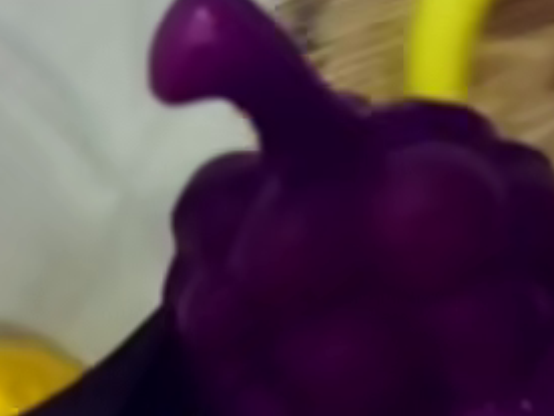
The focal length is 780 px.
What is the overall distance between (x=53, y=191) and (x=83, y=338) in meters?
0.09

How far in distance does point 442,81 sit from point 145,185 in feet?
0.59

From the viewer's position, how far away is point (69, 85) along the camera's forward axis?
17.36 inches

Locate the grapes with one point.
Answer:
[370, 278]

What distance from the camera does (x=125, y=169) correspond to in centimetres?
43.4

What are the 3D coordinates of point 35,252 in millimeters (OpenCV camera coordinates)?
(-149, 28, 461)

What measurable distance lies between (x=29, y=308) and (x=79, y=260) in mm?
53

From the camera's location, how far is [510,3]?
352mm

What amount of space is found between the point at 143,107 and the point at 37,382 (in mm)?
160

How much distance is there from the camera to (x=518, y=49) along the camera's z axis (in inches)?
13.89

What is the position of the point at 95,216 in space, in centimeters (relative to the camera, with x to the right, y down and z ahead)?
(-10.6, 0.6, 44.4)

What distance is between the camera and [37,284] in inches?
18.26

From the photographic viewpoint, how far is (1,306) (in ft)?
1.56

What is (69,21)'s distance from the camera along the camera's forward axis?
437mm

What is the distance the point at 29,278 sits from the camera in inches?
18.33
